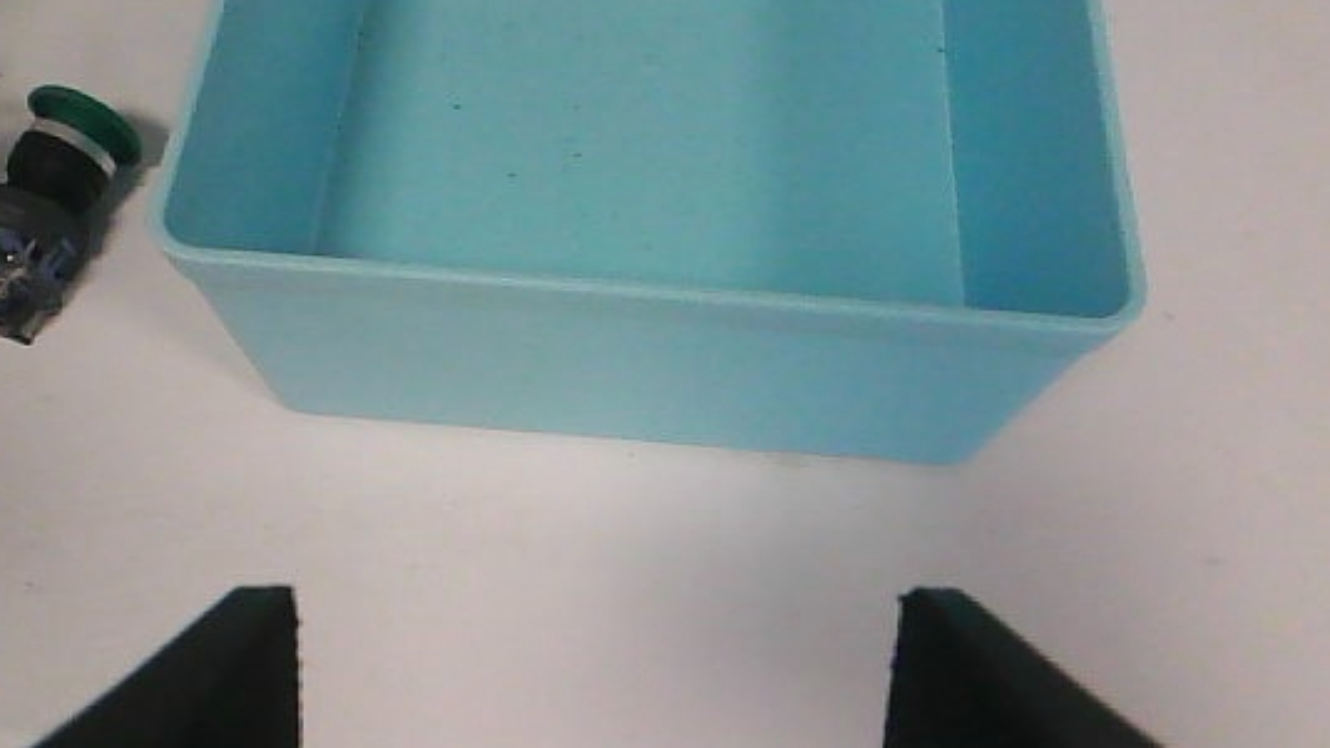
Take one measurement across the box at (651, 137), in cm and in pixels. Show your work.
Physical size ≈ 23.3 cm
Edges: (182, 137), (1117, 137)
Size in the image = 1117 − 182 = 935 px
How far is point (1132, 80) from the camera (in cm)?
45.5
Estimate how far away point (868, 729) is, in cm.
34.6
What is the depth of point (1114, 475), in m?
0.385
